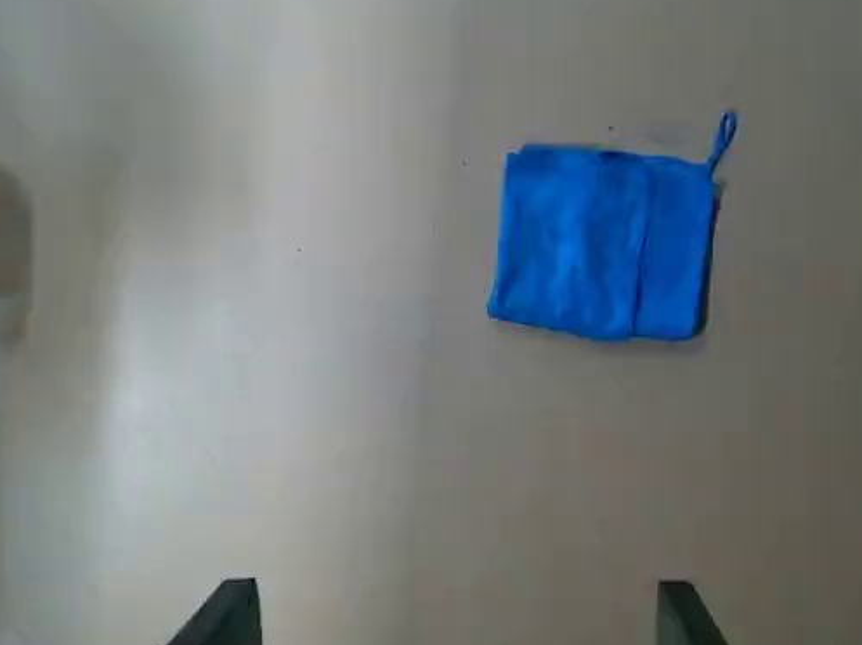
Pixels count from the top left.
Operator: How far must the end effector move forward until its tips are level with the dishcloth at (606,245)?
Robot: Roughly 410 mm.
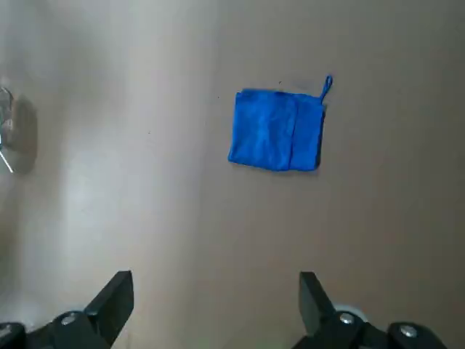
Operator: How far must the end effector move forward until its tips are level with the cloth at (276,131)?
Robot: Roughly 410 mm.
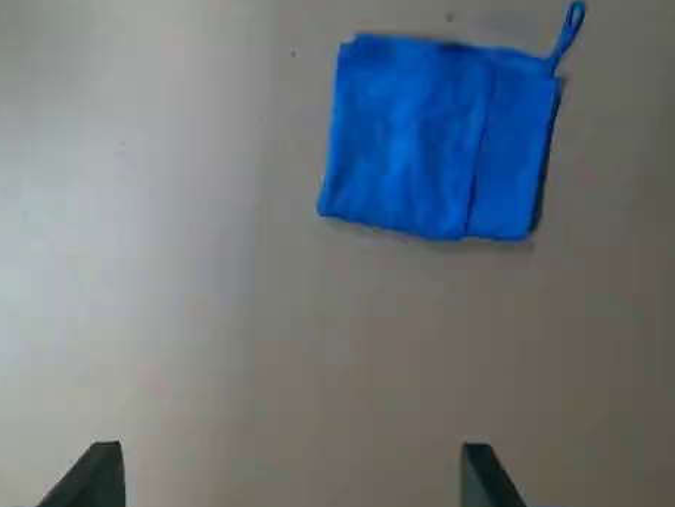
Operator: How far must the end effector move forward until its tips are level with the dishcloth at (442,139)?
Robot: Roughly 309 mm.
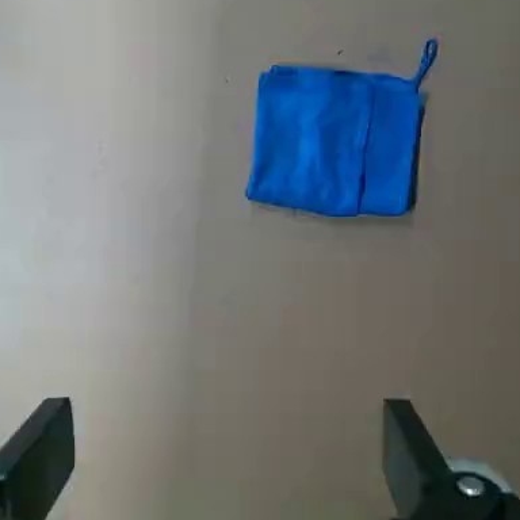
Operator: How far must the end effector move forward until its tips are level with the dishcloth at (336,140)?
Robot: Roughly 413 mm.
